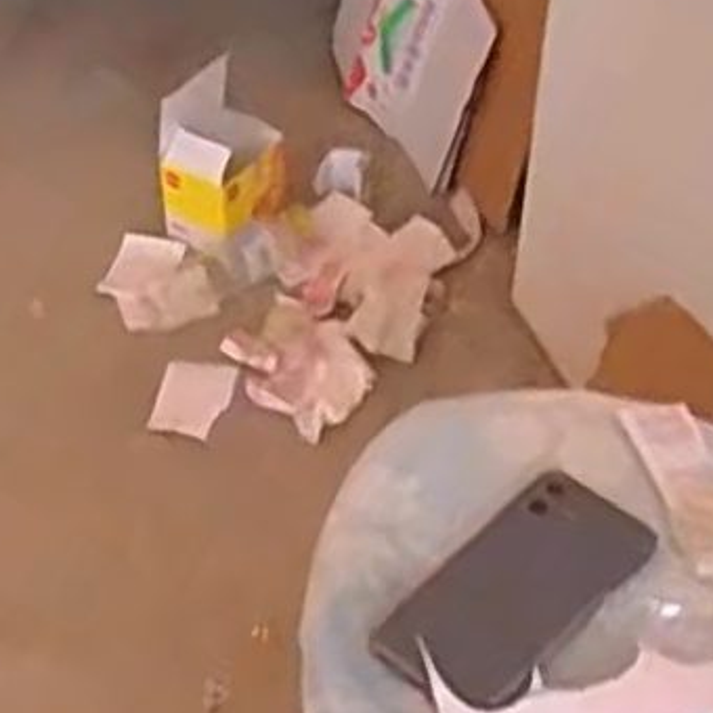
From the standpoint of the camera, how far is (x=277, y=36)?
70.45 inches

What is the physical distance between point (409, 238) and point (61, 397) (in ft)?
1.459

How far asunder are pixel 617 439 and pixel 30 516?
0.677m

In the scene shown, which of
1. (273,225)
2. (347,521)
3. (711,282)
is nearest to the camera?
(347,521)

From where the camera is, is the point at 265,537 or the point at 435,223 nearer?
the point at 265,537

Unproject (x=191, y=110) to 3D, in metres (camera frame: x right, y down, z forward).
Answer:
(-0.186, -0.280, 1.535)

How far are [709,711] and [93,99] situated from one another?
4.137 feet

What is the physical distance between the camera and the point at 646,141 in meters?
1.285

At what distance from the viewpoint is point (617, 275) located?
134.4 cm

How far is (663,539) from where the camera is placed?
78.2 centimetres

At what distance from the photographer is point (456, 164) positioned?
1.649 m

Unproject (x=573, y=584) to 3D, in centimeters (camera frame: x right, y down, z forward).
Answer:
(11.5, 12.2, 76.4)

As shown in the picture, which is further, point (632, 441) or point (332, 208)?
point (332, 208)

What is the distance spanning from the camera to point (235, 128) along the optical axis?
5.063 feet

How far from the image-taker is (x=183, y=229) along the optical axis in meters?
1.603

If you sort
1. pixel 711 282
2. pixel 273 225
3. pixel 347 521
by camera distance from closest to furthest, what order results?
pixel 347 521
pixel 711 282
pixel 273 225

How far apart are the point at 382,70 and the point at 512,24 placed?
0.219 metres

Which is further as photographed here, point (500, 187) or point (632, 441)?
point (500, 187)

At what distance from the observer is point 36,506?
4.349ft

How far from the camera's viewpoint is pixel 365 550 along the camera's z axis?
773mm

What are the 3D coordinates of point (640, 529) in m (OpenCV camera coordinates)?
(0.155, 0.095, 0.789)

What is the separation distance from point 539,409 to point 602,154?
0.524 m

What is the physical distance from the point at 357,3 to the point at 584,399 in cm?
97.5
